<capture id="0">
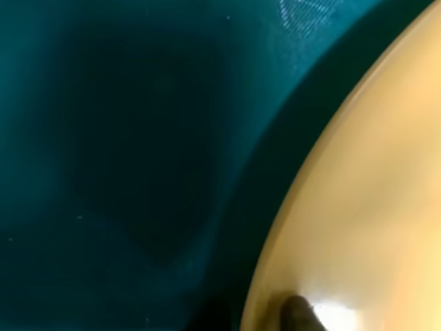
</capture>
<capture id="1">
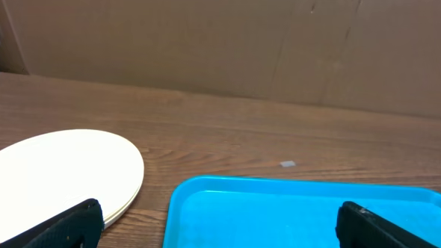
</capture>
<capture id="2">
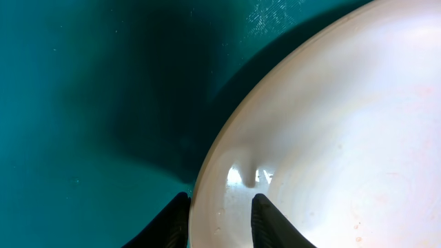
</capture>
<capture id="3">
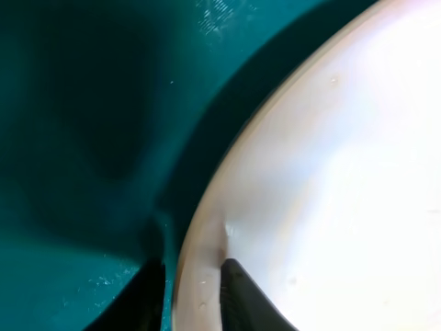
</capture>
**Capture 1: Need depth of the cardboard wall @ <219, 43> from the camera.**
Roughly 552 mm.

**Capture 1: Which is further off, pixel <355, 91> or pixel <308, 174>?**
Farther: pixel <355, 91>

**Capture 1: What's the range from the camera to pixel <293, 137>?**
The camera is 486 mm from pixel <293, 137>.

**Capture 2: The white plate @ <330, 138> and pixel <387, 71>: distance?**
Roughly 34 mm.

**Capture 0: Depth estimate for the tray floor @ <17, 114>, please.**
The camera is 88 mm from the tray floor @ <17, 114>.

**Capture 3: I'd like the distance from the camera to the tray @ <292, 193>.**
It's 99 mm away.

